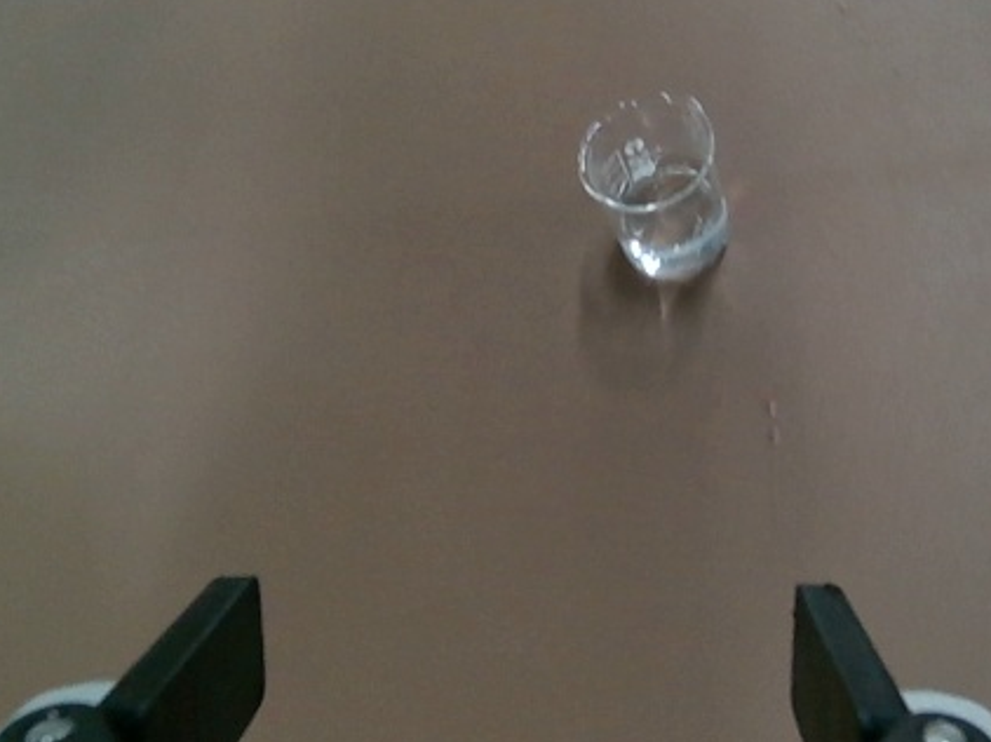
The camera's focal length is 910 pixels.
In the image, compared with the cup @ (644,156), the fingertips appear lower.
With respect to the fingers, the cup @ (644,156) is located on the right.
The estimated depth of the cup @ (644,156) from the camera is 388 millimetres.
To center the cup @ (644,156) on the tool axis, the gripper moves 34 millimetres to the right and 82 millimetres up.
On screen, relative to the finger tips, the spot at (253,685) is lower.
